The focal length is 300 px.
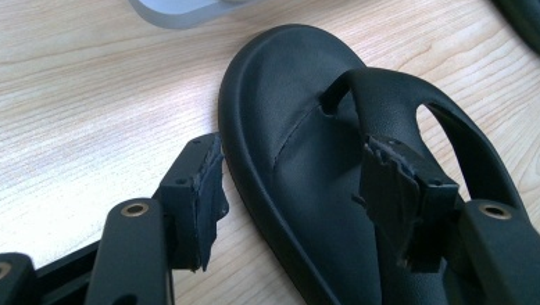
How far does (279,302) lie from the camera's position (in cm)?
15.0

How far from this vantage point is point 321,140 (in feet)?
0.554

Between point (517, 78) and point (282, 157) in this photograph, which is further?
point (517, 78)

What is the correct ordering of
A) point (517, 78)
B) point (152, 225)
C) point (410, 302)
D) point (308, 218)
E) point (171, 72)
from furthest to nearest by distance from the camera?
point (517, 78) > point (171, 72) > point (308, 218) > point (410, 302) > point (152, 225)

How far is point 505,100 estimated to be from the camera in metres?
0.257

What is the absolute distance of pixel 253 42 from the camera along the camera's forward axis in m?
0.174

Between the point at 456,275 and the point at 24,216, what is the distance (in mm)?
161

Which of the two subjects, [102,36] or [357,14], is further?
[357,14]

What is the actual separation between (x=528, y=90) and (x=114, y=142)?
33.4cm

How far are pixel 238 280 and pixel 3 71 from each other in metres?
0.155

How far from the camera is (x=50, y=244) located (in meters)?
0.128

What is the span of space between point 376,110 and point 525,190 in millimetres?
179

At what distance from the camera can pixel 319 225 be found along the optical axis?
14.9 cm

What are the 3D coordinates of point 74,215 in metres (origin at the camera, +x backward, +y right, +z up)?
(-0.134, -0.089, -0.029)

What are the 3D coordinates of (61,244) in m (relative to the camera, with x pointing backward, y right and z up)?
(-0.129, -0.092, -0.041)

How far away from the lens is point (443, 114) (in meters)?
0.148

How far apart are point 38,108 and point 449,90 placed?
0.895 ft

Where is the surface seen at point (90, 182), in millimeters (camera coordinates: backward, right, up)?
(-141, -85, -14)

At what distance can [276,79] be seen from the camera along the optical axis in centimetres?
17.2

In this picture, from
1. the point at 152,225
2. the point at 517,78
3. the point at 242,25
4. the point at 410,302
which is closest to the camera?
the point at 152,225

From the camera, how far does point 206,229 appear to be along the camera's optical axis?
0.084m

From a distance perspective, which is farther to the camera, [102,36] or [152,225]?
[102,36]

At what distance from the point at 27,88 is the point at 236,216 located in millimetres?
122
